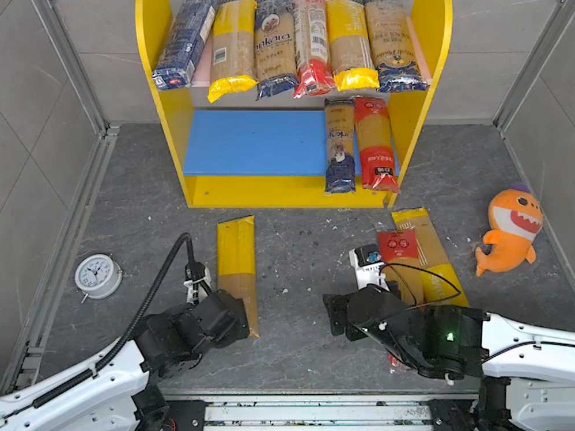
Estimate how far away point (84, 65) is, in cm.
111.9
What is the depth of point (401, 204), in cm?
105.6
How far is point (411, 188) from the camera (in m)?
1.089
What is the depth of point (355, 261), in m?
0.687
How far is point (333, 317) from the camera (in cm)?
67.5
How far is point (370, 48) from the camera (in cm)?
76.8
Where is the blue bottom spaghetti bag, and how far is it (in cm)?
(398, 62), 71.1 cm
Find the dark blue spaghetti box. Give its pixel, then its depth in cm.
(188, 28), 75.4 cm
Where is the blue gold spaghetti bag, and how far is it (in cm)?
(341, 178), 88.1 cm
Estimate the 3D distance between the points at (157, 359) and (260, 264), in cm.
41.6
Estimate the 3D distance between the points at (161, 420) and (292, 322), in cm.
30.6
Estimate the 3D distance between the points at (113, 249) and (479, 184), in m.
0.930
